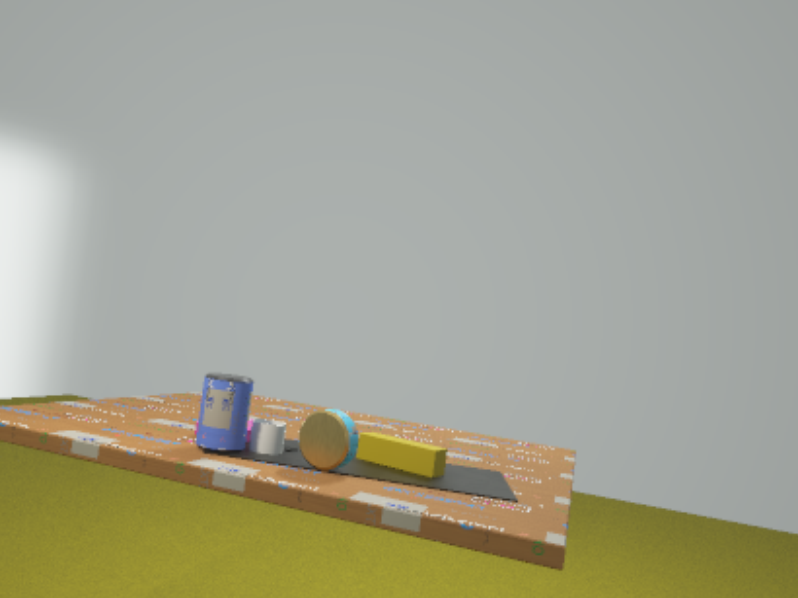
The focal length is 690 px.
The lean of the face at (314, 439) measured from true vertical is 0 deg.
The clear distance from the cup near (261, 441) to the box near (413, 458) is 120 millimeters.
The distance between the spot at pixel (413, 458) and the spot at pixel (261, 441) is 232 millimeters.
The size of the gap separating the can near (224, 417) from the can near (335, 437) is 86 millimeters.
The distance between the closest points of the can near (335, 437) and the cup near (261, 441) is 52 millimeters.
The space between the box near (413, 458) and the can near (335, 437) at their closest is 101 millimeters.
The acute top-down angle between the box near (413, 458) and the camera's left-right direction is 31 deg.
